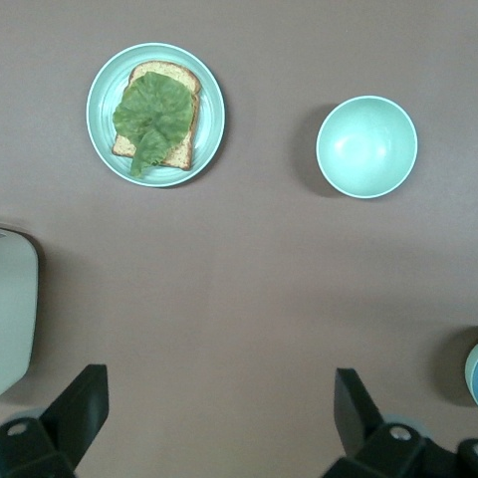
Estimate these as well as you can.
If a pan meant to centre the green bowl at (x=367, y=138) went the wrong way, which edge of the view would the green bowl at (x=367, y=138) drift toward, left or right?
a: right
b: left
a
For the green bowl at (x=367, y=138) to be kept by the crop, which half of the frame should be trimmed off, right or left?
a: left
b: right
a
